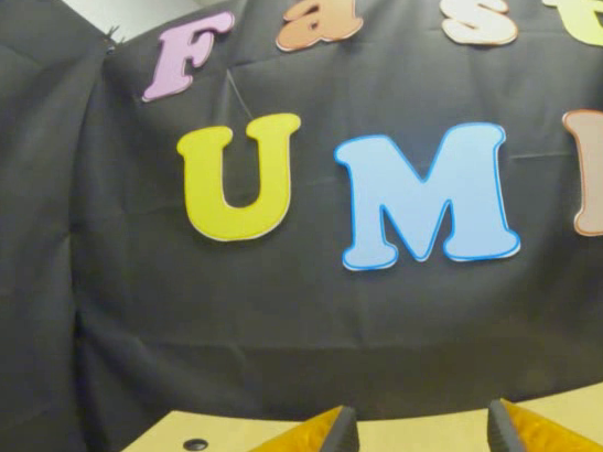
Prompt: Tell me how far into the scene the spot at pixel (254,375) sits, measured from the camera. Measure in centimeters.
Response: 73.6 cm

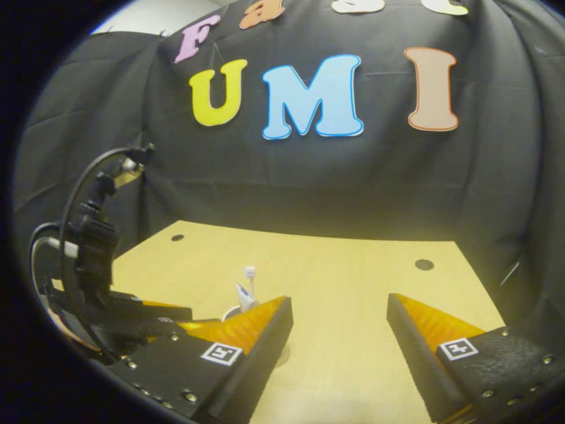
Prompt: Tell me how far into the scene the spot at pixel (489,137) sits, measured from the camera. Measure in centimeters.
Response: 35.1 cm

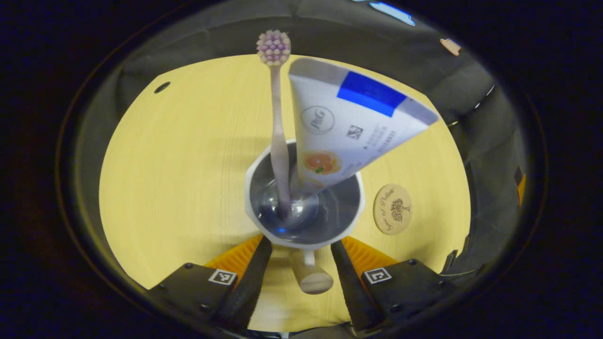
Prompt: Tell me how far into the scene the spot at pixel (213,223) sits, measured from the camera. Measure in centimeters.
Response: 17.1 cm

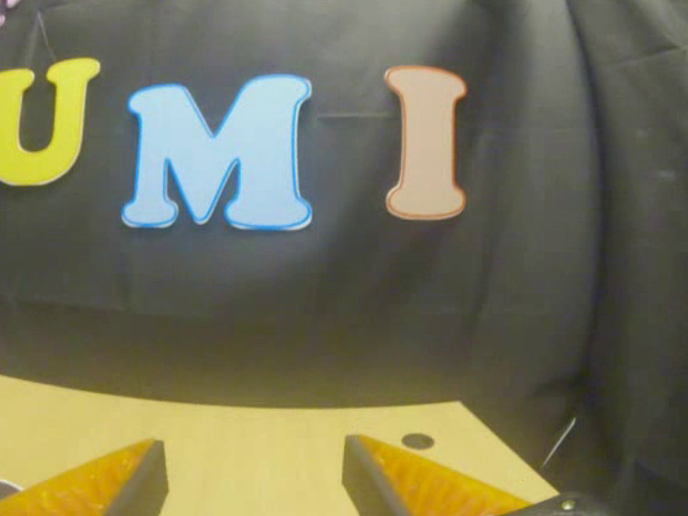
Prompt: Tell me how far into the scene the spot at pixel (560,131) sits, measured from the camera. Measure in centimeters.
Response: 68.6 cm

